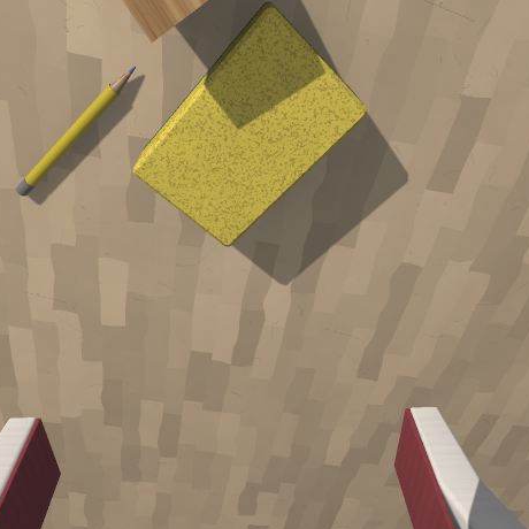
Input: Along the gripper's pointing direction, how far is the fingertip plane from the pen? No need to be exact.
Output: About 201 mm along the axis.
Input: My fingers vs the pen: how far apart, left to right? No need to be exact.
Output: 89 mm left, more or less.
Input: To get my fingers lined up with the sponge at (x=250, y=129), which way and how far do I move sideways? No need to be exact.
Output: Looks like 7 mm right.
